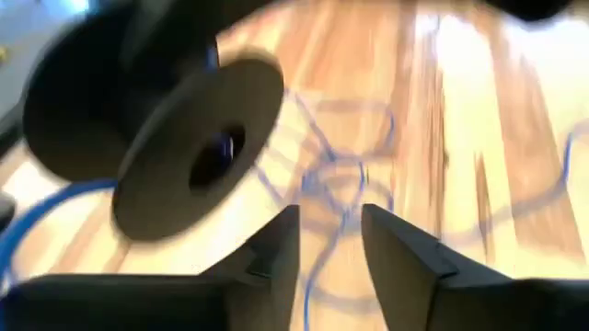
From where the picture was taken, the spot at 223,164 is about 89mm away.
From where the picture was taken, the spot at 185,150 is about 72mm away.
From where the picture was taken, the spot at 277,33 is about 407mm away.
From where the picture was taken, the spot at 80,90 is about 74mm away.
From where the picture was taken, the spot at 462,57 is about 349mm away.
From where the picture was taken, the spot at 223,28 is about 88mm away.
